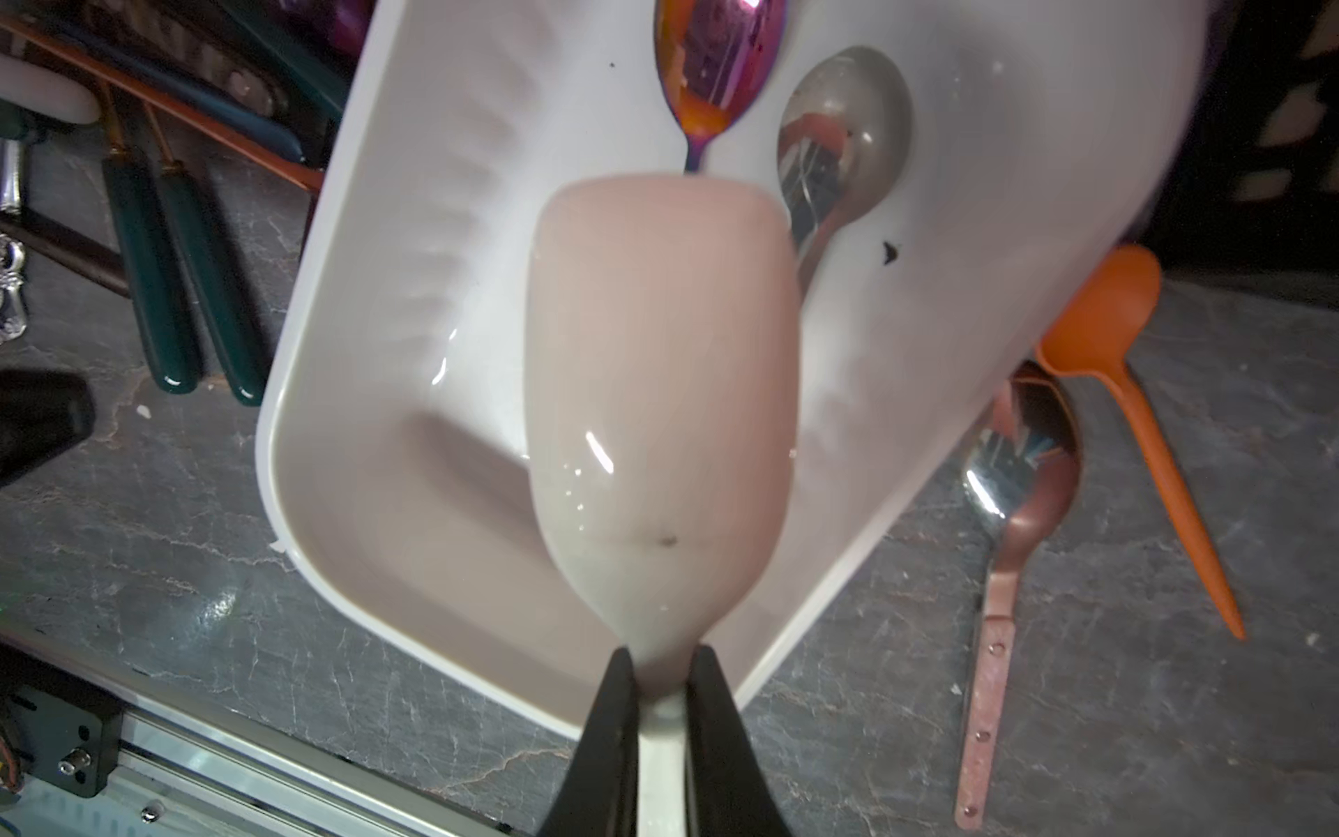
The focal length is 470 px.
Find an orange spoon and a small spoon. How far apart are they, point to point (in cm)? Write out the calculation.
Orange spoon: at (1085, 344), depth ≈ 16.6 cm
Small spoon: at (844, 144), depth ≈ 15.1 cm
Difference in the image plane ≈ 10.8 cm
Depth difference = 16.6 - 15.1 = 1.5 cm
Distance = √(difference in the image plane² + depth difference²) = √(10.8² + 1.5²) = 10.9 cm
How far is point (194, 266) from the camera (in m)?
0.18
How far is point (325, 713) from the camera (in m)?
0.26
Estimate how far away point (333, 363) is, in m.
0.14
